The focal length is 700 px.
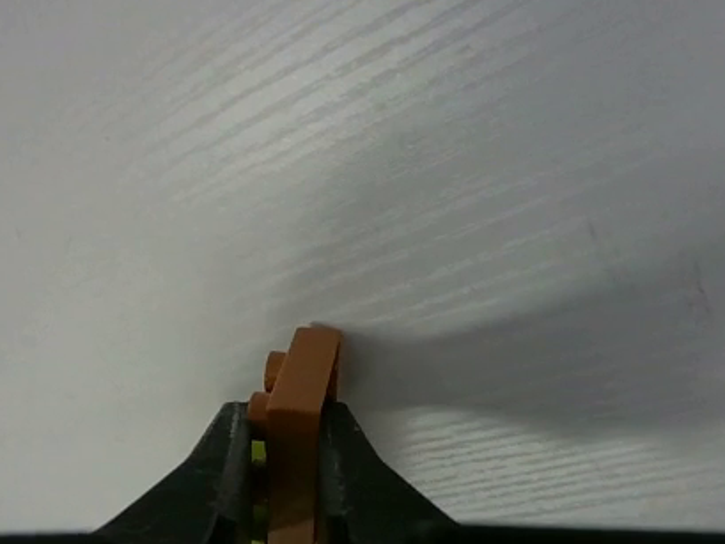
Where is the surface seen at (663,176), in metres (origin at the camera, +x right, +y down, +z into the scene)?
(0.045, -0.014, 0.112)

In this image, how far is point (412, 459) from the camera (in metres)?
0.149

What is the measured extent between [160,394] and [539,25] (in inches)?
4.78

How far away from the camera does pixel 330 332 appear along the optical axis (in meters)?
0.145

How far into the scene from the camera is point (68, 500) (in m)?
0.209

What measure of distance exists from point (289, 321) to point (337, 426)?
0.033 m

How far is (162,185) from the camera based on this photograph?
0.494 feet

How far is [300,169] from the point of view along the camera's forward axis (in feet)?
0.446

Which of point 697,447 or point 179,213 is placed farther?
point 179,213

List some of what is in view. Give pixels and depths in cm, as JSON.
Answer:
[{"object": "small brown studded plastic brick", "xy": [304, 367], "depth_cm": 13.4}]

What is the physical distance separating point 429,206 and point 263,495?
0.203ft

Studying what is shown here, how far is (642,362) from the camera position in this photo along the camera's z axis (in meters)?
0.123

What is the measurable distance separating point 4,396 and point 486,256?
0.158 metres

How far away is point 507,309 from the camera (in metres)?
0.129

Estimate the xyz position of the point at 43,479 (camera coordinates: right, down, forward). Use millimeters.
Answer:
(-102, 66, 211)

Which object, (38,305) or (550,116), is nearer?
(550,116)

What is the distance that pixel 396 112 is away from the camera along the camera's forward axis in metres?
0.125

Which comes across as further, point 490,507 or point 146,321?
point 146,321
